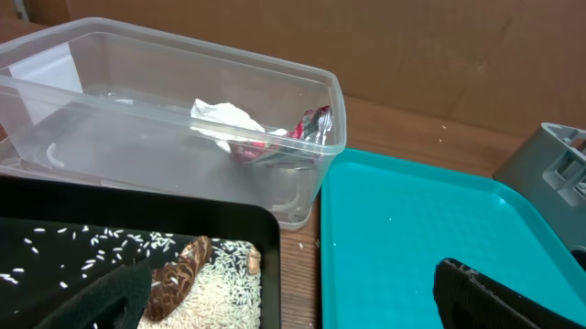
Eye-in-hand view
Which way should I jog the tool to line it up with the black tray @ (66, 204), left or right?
left

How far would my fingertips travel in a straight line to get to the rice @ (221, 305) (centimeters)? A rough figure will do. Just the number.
16

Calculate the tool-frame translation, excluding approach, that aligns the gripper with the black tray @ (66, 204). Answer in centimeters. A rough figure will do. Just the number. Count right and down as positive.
[-19, 6]

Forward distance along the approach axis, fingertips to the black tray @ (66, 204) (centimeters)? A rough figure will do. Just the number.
13

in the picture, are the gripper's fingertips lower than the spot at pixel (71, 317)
no

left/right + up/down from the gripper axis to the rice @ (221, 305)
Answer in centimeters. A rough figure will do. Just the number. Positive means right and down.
[-5, 12]

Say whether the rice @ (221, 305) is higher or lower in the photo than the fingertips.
lower

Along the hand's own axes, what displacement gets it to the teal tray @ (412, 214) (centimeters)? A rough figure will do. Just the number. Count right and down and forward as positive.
[14, 14, 23]

